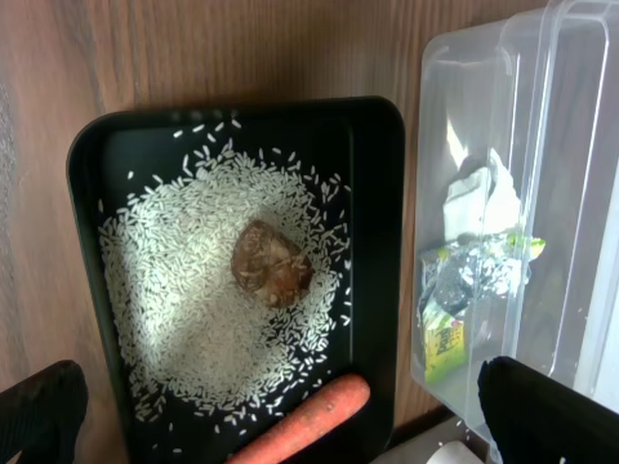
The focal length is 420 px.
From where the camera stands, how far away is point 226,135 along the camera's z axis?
0.238 metres

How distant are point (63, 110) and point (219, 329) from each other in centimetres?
15.4

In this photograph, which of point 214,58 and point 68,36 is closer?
point 68,36

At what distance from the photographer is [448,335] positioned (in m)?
0.372

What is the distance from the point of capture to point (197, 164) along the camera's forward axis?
9.18 inches

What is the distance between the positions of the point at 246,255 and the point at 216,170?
0.172ft

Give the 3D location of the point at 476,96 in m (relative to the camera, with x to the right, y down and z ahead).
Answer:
(0.109, -0.089, 0.281)

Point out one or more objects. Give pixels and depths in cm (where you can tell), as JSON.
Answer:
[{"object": "green-yellow wrapper", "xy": [445, 338], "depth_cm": 37.3}, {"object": "clear tub", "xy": [591, 193]}, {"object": "black tray", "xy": [80, 193], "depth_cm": 19.9}]

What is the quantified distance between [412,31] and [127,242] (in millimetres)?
234

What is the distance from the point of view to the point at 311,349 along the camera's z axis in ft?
1.032

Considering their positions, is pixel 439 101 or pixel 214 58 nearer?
pixel 214 58

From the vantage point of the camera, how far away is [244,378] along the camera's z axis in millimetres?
287

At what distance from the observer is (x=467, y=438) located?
47.0 cm

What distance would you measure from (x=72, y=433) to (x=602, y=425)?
0.100 m

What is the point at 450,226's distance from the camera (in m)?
0.348

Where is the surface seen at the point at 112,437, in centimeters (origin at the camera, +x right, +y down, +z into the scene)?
(-12.1, 12.7, 24.9)

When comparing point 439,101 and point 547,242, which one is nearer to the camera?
point 439,101

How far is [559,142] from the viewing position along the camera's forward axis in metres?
0.349
